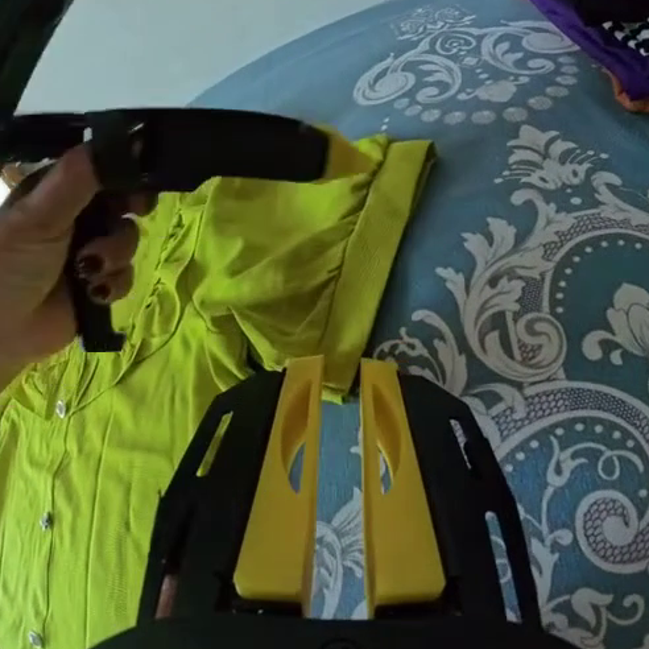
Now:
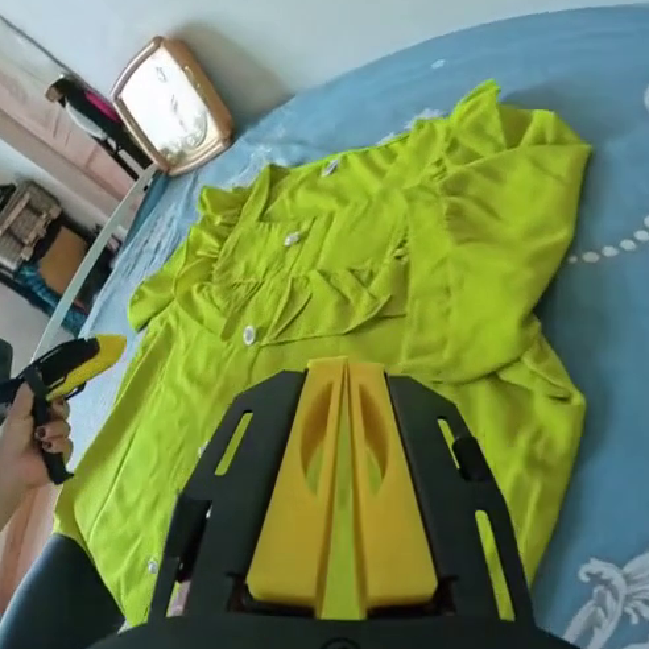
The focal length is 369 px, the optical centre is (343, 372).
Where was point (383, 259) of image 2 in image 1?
[139, 312]
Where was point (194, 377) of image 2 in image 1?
[33, 461]
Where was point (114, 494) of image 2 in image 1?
[1, 588]
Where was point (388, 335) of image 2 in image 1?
[143, 376]
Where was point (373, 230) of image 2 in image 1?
[136, 287]
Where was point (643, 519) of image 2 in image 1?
[342, 472]
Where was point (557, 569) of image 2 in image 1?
hidden
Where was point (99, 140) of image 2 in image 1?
out of view
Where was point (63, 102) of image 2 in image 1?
out of view
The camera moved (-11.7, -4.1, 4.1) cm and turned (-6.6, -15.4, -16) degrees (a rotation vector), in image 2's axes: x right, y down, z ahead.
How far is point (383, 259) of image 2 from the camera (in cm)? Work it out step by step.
In image 1: (139, 312)
Lens distortion: too large to triangulate
Estimated depth ≈ 32.7 cm
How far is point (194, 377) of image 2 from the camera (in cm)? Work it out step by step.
In image 1: (33, 461)
Lens distortion: too large to triangulate
Estimated depth ≈ 44.2 cm
